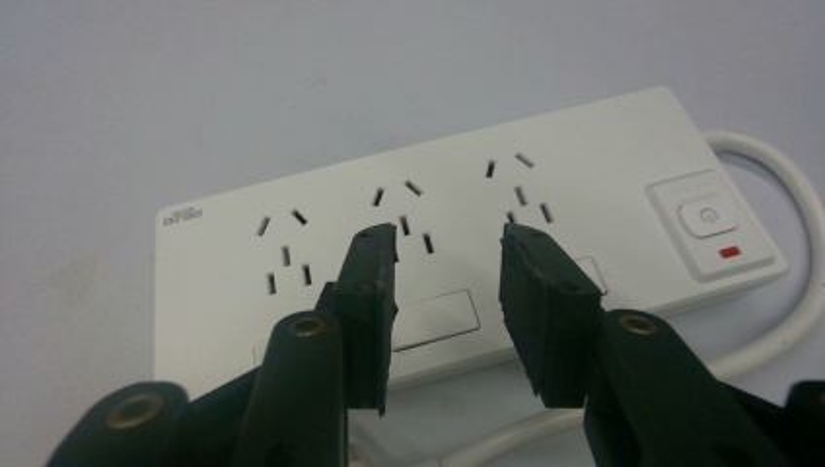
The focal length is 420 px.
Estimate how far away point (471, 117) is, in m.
0.202
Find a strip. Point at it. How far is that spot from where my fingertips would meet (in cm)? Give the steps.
Where the fingertips would meet: at (445, 257), depth: about 11.2 cm
Strip: at (584, 146), depth: about 16.2 cm
Forward = object depth - fingertip depth = 16.2 - 11.2 = 5.0 cm
Right of the fingertips: about 5.8 cm
Down from the fingertips: about -4.0 cm
Straight-line distance = sqrt(forward^2 + right^2 + down^2) = sqrt(5.0^2 + 5.8^2 + (-4.0)^2) = 8.6 cm
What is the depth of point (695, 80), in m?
0.203
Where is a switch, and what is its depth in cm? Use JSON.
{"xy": [705, 218], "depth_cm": 14.4}
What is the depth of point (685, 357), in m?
0.063
